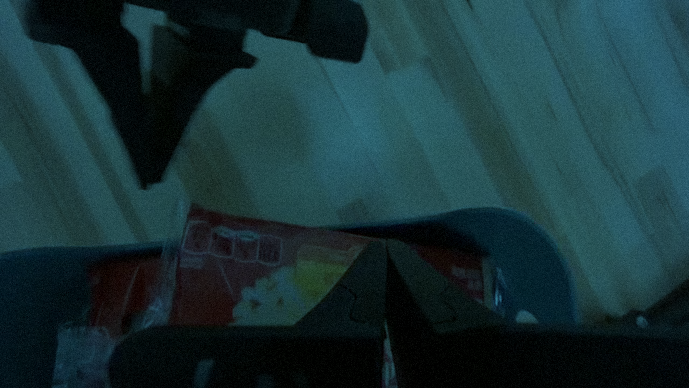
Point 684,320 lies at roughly 0.249 m from the camera.
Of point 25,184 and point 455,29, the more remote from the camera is point 455,29.
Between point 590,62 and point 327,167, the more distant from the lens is point 590,62.
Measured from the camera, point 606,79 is 0.269 m away.
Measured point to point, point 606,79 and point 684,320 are 0.187 m apart.
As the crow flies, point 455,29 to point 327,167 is 0.145 m.
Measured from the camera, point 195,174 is 0.213 m away.
